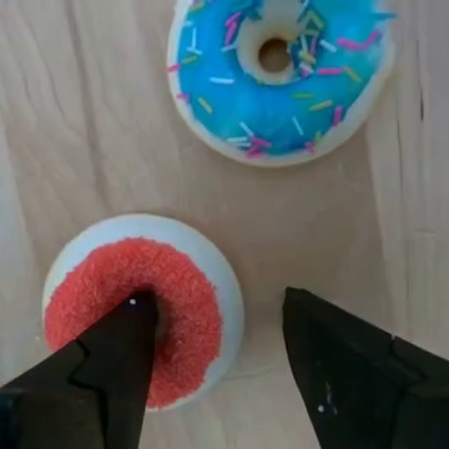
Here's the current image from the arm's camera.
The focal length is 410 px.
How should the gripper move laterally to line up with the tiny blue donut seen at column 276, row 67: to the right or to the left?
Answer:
Right
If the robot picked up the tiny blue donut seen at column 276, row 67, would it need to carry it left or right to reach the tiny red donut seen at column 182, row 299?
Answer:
Left
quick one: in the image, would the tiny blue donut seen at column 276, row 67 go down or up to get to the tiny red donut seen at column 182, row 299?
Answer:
Down
